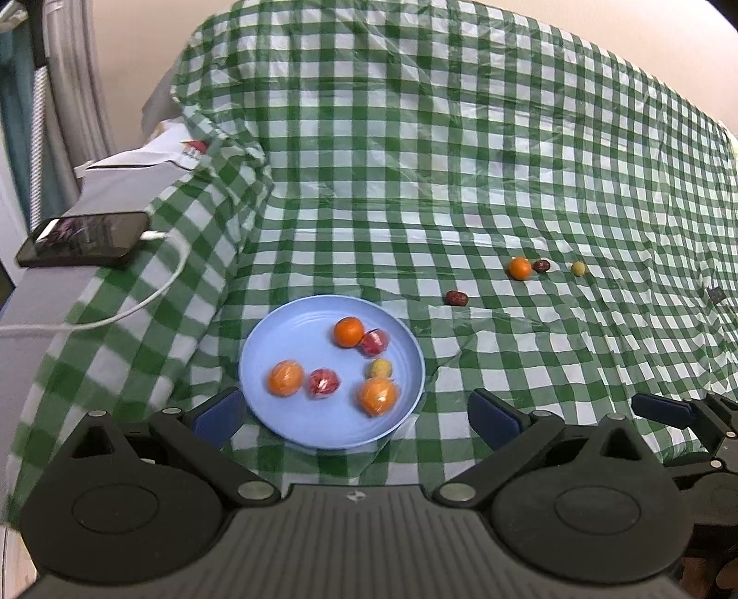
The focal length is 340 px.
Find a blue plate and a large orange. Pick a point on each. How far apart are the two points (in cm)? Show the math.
Blue plate: at (298, 331), depth ≈ 40.6 cm
Large orange: at (349, 329), depth ≈ 39.2 cm
Gap in the image plane ≈ 6.2 cm
Depth gap = 40.6 − 39.2 = 1.4 cm
Straight-line distance = √(gap in the image plane² + depth gap²) = √(6.2² + 1.4²) = 6.4 cm
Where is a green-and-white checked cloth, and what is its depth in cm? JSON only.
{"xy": [390, 150], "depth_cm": 58.6}
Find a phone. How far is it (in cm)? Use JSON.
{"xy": [86, 240], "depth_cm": 25.5}
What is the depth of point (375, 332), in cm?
39.2
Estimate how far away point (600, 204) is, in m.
0.606
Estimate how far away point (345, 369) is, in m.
0.380
